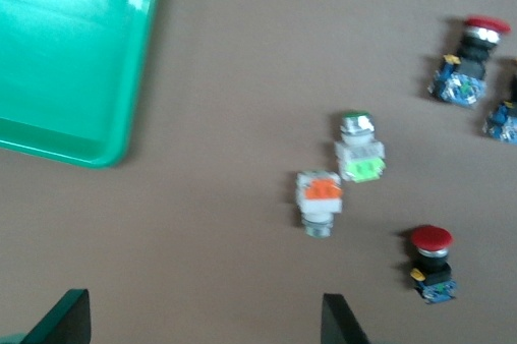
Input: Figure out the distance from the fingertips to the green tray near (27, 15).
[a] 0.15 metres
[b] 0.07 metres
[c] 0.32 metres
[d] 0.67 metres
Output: [c]
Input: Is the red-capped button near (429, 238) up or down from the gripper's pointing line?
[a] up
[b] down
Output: [b]
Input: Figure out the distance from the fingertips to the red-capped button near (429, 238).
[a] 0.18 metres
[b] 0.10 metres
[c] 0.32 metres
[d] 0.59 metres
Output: [c]
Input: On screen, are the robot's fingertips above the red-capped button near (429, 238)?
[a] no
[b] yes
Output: [a]
